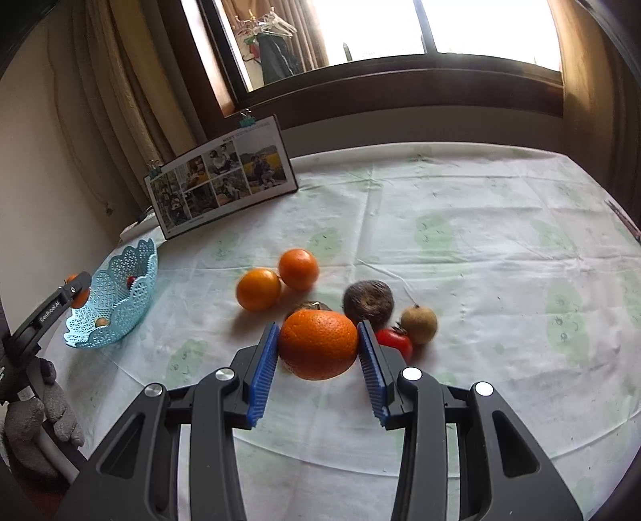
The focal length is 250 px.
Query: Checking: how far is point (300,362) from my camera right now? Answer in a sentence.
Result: I'd estimate 10.2cm.
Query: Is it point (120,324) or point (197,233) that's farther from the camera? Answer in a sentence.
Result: Point (197,233) is more distant.
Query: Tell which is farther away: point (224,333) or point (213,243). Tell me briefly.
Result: Probably point (213,243).
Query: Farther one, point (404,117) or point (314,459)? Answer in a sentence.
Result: Point (404,117) is deeper.
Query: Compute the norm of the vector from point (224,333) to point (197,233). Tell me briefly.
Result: Roughly 26.7cm in a straight line.
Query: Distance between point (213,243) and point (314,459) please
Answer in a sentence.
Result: They're about 32.6cm apart.
